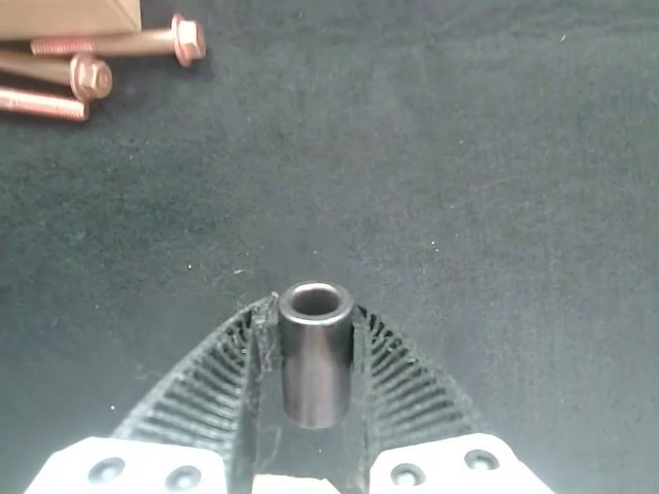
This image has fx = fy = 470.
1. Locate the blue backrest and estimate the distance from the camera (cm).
I don't see the blue backrest anywhere in the frame.
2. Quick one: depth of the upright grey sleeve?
The estimated depth of the upright grey sleeve from the camera is 12.0cm.
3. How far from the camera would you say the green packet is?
I don't see a green packet.
